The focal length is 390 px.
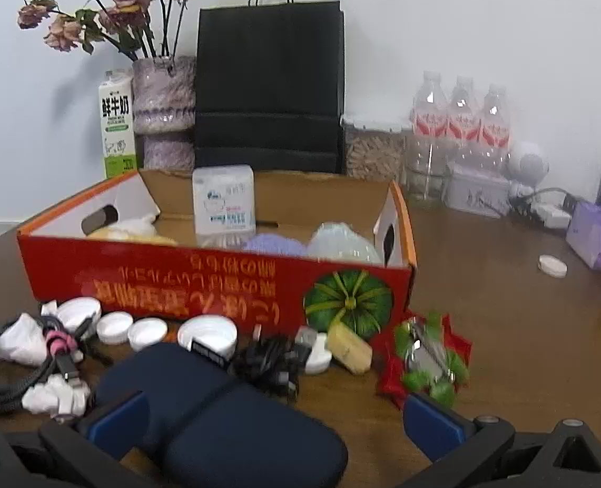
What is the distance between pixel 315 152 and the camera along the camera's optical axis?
0.654 meters

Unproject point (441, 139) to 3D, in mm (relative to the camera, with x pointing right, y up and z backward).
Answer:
(247, 190, -644)

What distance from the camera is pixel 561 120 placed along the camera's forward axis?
2.085 feet

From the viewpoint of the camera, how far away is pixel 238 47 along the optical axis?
0.618 meters

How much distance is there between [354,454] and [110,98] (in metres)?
0.776

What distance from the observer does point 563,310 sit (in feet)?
1.116

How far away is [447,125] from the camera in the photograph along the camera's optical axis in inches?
25.74

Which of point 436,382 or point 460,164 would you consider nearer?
point 436,382

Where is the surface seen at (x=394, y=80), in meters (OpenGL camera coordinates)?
(0.179, 0.316, -0.690)

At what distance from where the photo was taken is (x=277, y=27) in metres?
0.593

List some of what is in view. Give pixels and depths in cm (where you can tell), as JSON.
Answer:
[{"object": "red-and-orange open cardboard box", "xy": [225, 285], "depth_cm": 26.7}, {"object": "white tissue pack", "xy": [223, 206], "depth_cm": 40.7}, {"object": "pink tie", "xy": [59, 342]}, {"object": "brown wooden desk", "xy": [514, 342], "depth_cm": 29.1}]

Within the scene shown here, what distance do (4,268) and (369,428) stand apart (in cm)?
45.3

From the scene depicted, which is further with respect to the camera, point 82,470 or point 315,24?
point 315,24

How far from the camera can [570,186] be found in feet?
2.226

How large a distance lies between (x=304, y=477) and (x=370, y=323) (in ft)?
0.417

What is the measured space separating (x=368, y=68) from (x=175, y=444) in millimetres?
709

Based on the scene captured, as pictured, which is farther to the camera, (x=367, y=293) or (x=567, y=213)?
(x=567, y=213)

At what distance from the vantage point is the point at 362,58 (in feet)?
2.246
